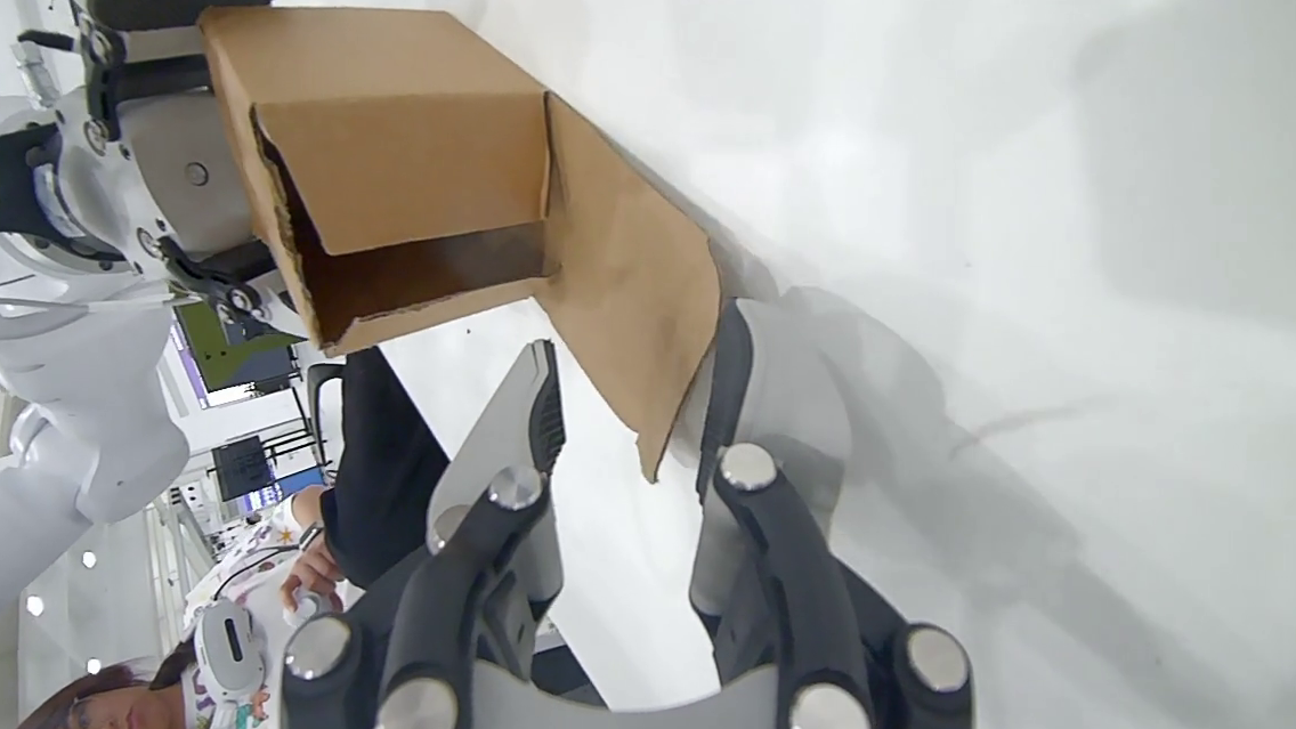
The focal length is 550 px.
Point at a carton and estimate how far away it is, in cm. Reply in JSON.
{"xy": [416, 183], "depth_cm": 15.0}
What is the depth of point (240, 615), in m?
0.831
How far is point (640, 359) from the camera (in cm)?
15.8
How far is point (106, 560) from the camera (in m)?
4.442
